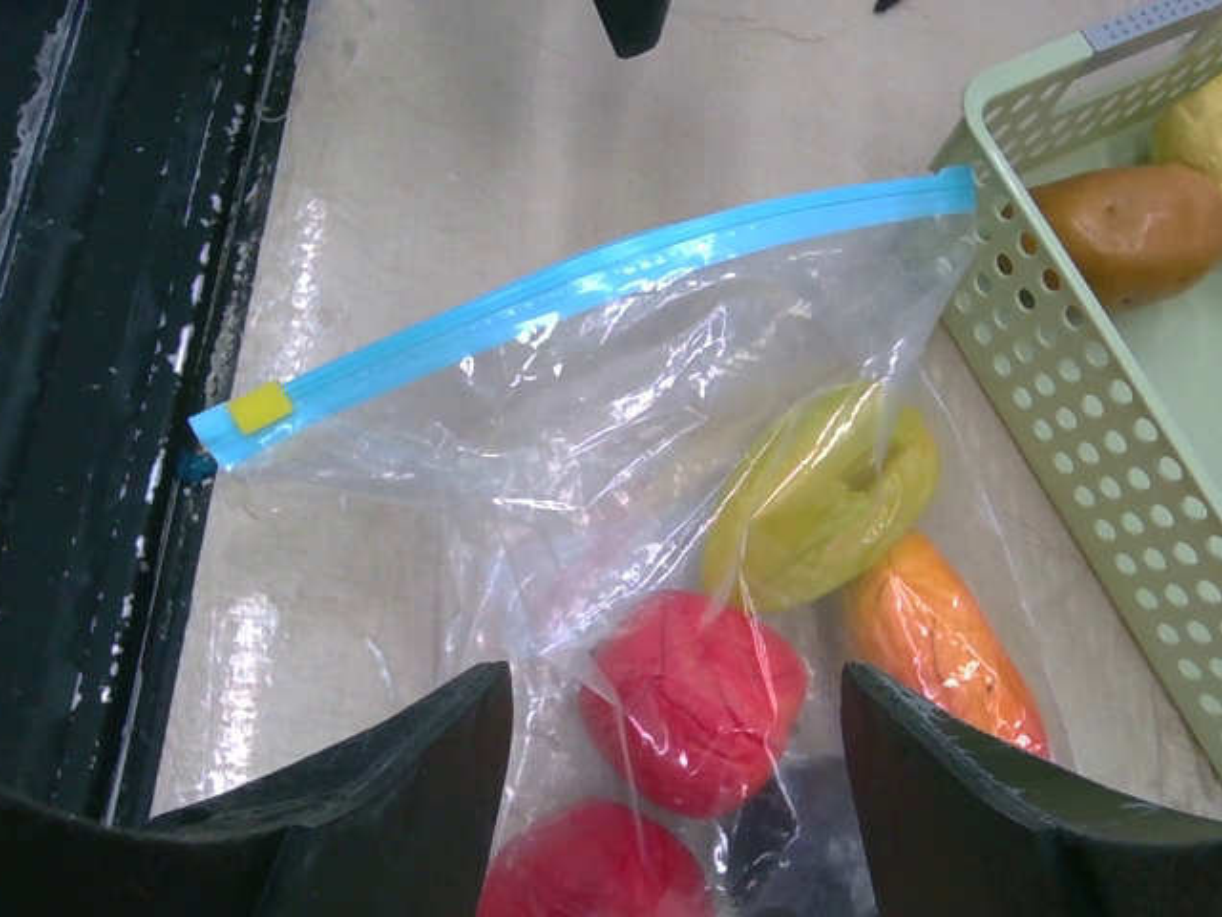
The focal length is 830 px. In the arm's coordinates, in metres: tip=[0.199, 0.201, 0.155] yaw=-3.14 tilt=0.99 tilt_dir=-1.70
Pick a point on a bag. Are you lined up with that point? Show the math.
Bag: pixel (653, 444)
Going straight down, the gripper lands at: (614, 675)
Gap right in the image ≈ 0.011 m
Gap up in the image ≈ 0.066 m
Image right, in the arm's axes = (cos(yaw), sin(yaw)) = (cos(-3.14), sin(-3.14)) = (-1.000, -0.002)
Image up, in the arm's axes = (-sin(yaw), cos(yaw)) = (0.002, -1.000)
Move = gap right × image right + gap up × image up = 0.011 × (-1.000, -0.002) + 0.066 × (0.002, -1.000) = (-0.011, -0.066) m
Target = tip + move = (0.199, 0.201) + (-0.011, -0.066) = (0.188, 0.135) m
Length of the move = √((-0.011)² + (-0.066)²) = 0.067 m
Lined up (within 0.02 m)? 0.067 ≥ 0.02, so no
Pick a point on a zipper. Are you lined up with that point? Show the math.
Zipper: pixel (243, 425)
Going straight down, the gripper lands at: (614, 675)
Gap right in the image ≈ -0.100 m
Gap up in the image ≈ 0.065 m
Image right, in the arm's axes = (cos(yaw), sin(yaw)) = (cos(-3.14), sin(-3.14)) = (-1.000, -0.002)
Image up, in the arm's axes = (-sin(yaw), cos(yaw)) = (0.002, -1.000)
Move = gap right × image right + gap up × image up = -0.100 × (-1.000, -0.002) + 0.065 × (0.002, -1.000) = (0.100, -0.065) m
Target = tip + move = (0.199, 0.201) + (0.100, -0.065) = (0.299, 0.136) m
Length of the move = √(0.100² + (-0.065)²) = 0.119 m
Lined up (within 0.02 m)? 0.119 ≥ 0.02, so no
